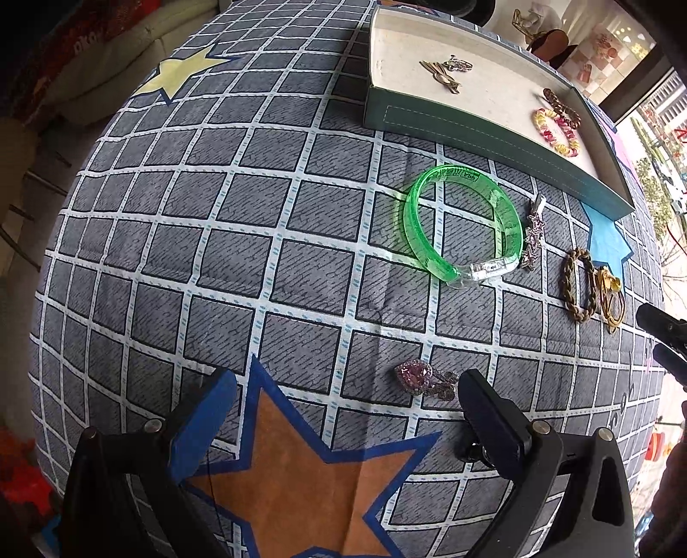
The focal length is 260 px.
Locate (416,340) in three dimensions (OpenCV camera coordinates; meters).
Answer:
(0.035, 0.024, 0.130)

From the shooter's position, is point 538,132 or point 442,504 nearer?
point 442,504

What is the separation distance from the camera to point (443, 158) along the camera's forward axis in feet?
0.501

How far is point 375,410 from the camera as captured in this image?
12.2 centimetres

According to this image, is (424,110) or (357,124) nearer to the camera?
(424,110)

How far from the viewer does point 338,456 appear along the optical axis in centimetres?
11.7

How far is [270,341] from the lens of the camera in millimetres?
124

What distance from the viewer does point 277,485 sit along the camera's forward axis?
11.1cm

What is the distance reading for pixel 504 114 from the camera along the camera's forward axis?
0.168 m

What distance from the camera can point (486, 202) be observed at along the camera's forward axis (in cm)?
15.0

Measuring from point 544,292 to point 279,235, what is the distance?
0.561 ft

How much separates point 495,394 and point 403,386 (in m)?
0.053

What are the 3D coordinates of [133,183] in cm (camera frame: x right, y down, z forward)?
(-15.5, -8.0, 13.4)

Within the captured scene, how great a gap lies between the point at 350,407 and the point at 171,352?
3.94 inches

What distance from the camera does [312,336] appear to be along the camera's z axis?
12.6cm

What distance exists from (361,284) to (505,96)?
9.88 inches

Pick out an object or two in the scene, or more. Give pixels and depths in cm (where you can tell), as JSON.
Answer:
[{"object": "green bangle", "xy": [462, 228]}, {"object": "small black clip", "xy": [470, 451], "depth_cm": 11.9}, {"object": "braided brown tie", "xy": [578, 286]}, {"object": "pink heart brooch", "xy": [423, 378], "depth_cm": 12.3}, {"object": "star hair clip", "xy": [533, 241], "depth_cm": 14.0}, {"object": "teal box", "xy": [472, 129], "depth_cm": 13.2}]

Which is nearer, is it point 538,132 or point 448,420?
point 448,420
